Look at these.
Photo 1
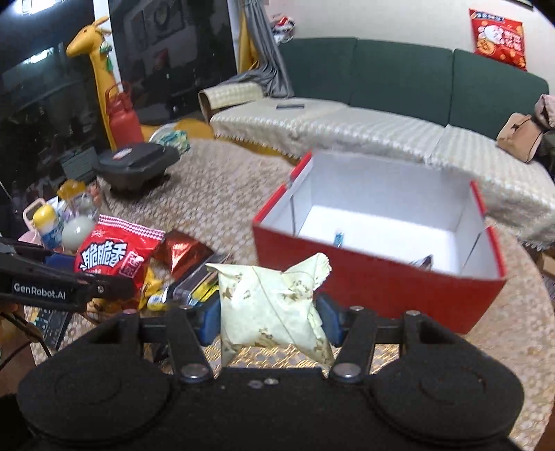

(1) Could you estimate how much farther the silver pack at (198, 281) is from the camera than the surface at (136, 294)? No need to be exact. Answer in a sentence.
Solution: Relative to the camera, the silver pack at (198, 281) is deeper than the surface at (136, 294) by 13 cm.
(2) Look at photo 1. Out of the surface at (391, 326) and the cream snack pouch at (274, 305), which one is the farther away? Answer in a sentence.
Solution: From the camera's viewpoint, the farther of the surface at (391, 326) and the cream snack pouch at (274, 305) is the cream snack pouch at (274, 305).
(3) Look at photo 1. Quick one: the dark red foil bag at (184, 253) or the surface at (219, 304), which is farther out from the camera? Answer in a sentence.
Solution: When the surface at (219, 304) and the dark red foil bag at (184, 253) are compared by camera distance, the farther is the dark red foil bag at (184, 253).
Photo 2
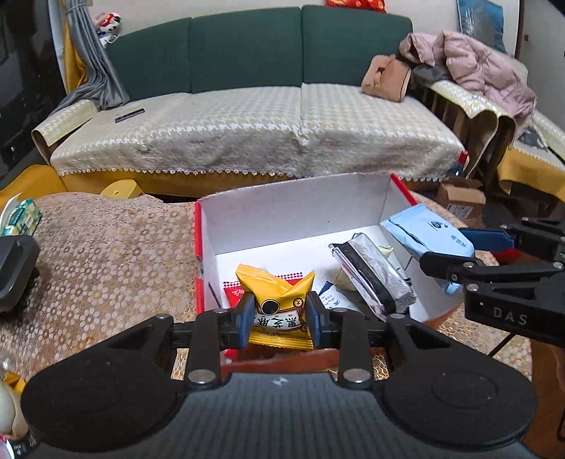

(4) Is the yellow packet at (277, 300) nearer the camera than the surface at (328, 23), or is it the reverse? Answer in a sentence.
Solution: In this photo, of the yellow packet at (277, 300) and the surface at (328, 23), the one closer to the camera is the yellow packet at (277, 300).
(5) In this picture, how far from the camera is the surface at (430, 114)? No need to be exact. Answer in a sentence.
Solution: The surface at (430, 114) appears at a camera distance of 97 cm.
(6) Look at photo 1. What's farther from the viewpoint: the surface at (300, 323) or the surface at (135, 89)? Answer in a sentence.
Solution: Of the surface at (300, 323) and the surface at (135, 89), the one sitting further away is the surface at (135, 89).
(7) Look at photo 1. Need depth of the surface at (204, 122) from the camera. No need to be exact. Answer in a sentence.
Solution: Looking through the camera, the surface at (204, 122) is about 151 cm away.
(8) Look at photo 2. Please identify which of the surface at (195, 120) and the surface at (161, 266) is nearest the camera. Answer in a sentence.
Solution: Comparing how far the surface at (195, 120) and the surface at (161, 266) are from the camera, the nearer is the surface at (161, 266).
